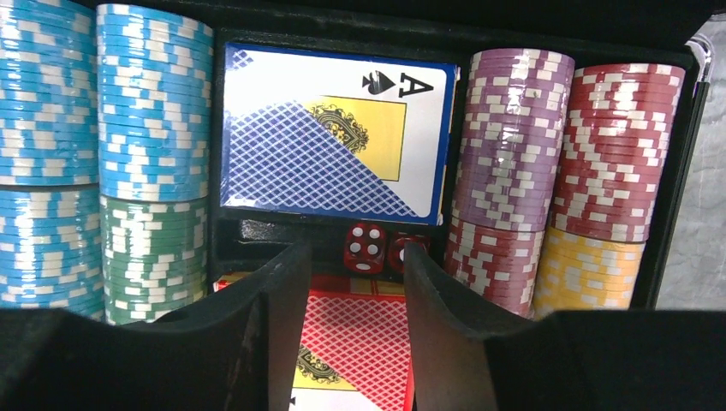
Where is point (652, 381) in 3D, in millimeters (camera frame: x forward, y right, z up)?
(30, 23, -14)

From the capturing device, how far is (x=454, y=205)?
0.518 feet

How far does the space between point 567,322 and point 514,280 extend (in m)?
0.12

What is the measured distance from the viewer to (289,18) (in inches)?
5.38

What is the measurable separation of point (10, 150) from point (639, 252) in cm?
24.2

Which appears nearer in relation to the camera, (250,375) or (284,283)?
(250,375)

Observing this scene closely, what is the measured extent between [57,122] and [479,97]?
0.16 metres

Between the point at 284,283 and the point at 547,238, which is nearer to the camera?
the point at 284,283

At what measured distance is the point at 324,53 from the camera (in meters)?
0.14

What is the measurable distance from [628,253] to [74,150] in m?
0.22

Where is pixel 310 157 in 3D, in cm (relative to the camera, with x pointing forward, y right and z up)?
(15.0, -2.4, 1.9)

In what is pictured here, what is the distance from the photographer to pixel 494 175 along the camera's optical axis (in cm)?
14.3

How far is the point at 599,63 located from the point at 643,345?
14.7 cm

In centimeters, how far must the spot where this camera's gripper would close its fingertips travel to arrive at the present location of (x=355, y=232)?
1.4

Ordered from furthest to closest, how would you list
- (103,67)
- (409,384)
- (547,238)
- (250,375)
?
(547,238) → (103,67) → (409,384) → (250,375)

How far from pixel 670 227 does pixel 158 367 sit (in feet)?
0.63

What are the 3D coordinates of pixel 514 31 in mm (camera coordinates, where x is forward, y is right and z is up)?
(141, 55, 66)

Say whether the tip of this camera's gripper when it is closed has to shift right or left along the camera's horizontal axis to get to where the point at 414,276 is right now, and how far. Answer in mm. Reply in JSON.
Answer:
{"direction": "right", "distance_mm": 18}

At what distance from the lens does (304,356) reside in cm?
16.6

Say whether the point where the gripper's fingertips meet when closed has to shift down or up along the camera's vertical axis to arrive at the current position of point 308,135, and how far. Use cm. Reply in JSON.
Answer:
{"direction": "up", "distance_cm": 4.6}

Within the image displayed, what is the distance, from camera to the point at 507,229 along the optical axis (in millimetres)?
144

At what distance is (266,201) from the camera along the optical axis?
0.15 m

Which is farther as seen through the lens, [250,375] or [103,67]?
[103,67]

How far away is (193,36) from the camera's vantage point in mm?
135

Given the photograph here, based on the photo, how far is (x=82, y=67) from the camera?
0.456 ft

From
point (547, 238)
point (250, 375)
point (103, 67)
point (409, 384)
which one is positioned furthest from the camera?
point (547, 238)

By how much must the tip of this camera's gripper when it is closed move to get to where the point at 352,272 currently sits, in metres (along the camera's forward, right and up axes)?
(0.021, -0.002, -0.013)
